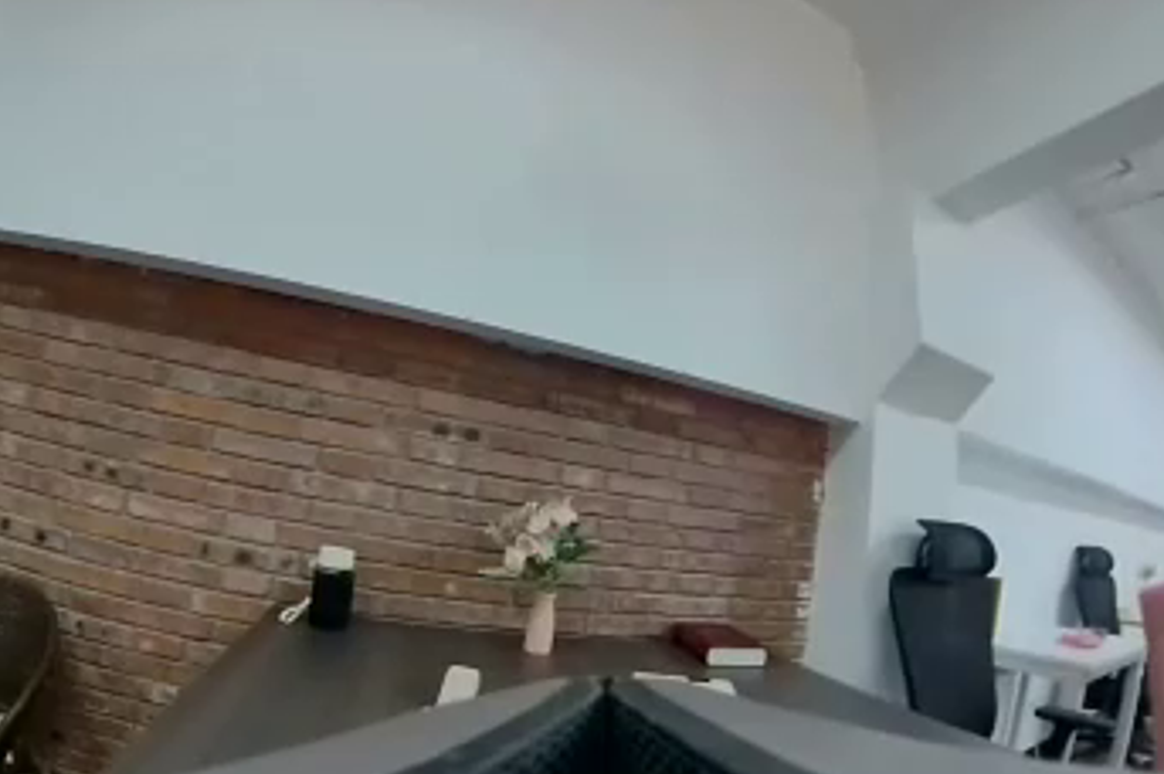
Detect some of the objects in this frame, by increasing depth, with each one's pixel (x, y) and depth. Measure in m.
- red book: [714, 643]; 1.103 m
- black office chair: [941, 609]; 1.207 m

